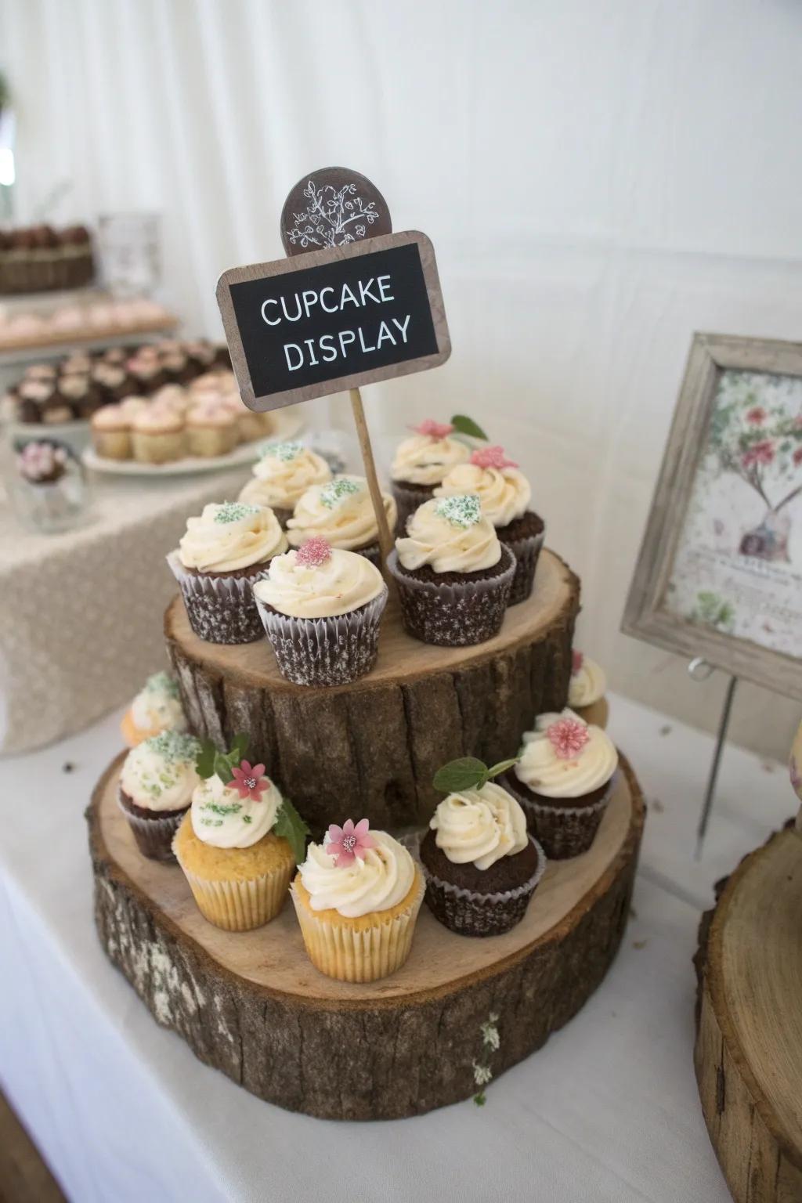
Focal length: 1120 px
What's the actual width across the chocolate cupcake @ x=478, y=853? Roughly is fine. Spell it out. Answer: Six centimetres.
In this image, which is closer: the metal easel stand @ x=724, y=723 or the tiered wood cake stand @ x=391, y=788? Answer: The tiered wood cake stand.
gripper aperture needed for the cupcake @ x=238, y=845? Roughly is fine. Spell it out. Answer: Seven centimetres.
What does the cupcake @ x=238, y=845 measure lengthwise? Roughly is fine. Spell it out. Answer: Ten centimetres.
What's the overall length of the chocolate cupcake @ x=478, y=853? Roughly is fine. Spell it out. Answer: Nine centimetres.
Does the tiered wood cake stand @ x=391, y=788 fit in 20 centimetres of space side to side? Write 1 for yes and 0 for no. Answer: 0
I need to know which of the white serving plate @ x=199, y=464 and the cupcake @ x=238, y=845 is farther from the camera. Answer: The white serving plate.
